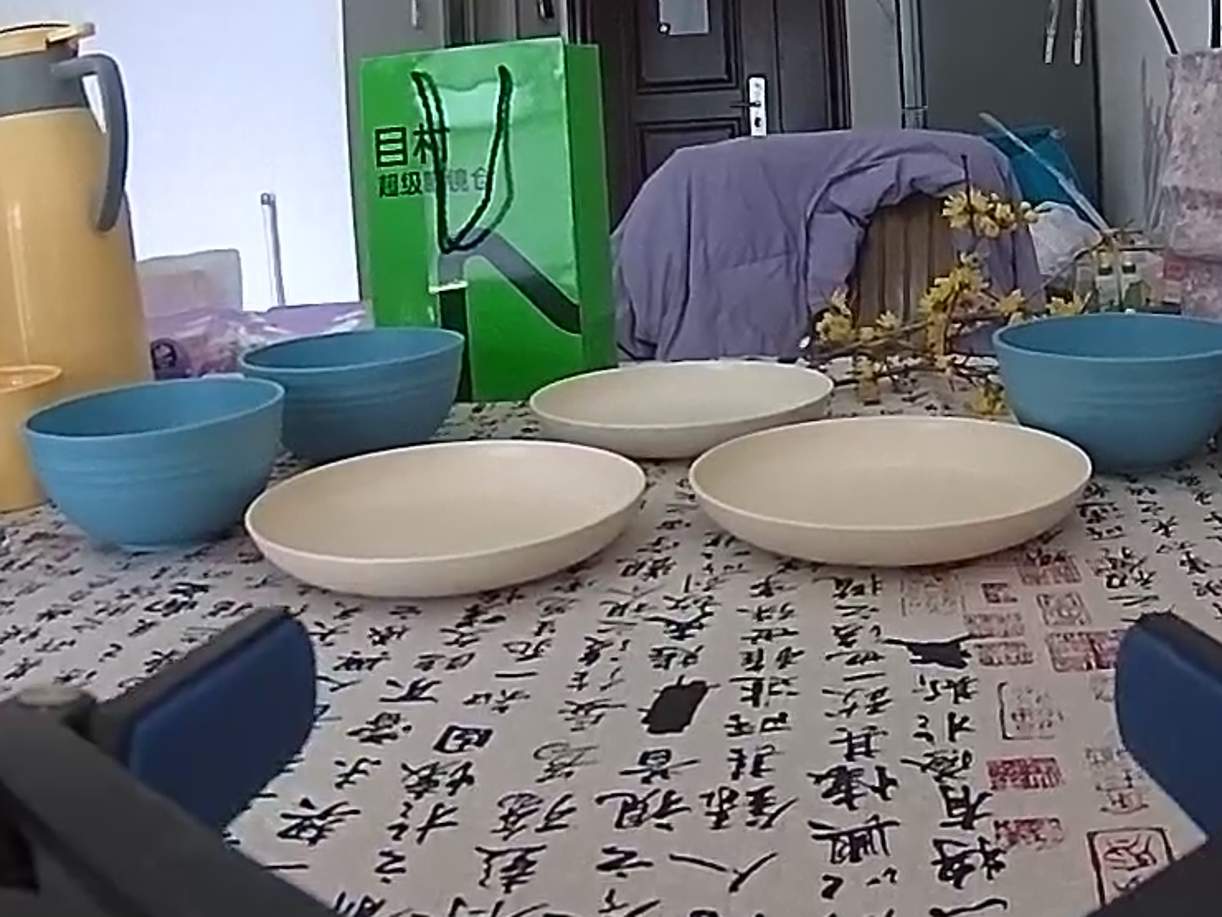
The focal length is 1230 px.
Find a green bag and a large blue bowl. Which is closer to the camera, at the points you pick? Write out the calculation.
Green bag: pixel (483, 149), depth ≈ 90.5 cm
Large blue bowl: pixel (1143, 389), depth ≈ 60.8 cm
Compare the depths: 60.8 < 90.5
Answer: large blue bowl
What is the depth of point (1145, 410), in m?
0.61
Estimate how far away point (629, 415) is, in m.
0.84
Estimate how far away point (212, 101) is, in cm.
311.8
